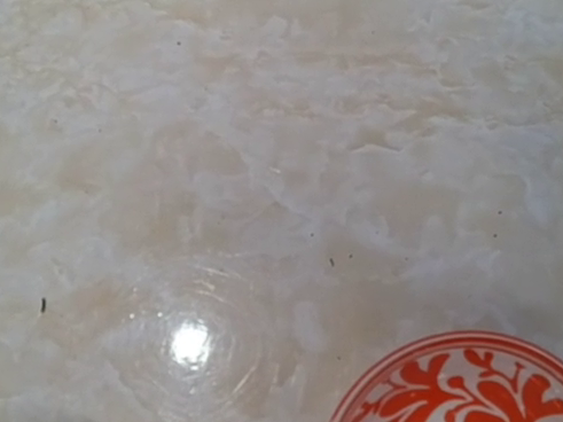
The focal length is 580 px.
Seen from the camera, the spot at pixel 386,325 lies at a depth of 270 mm.
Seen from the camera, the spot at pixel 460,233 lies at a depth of 289 mm.
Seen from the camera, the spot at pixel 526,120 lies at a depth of 318 mm.
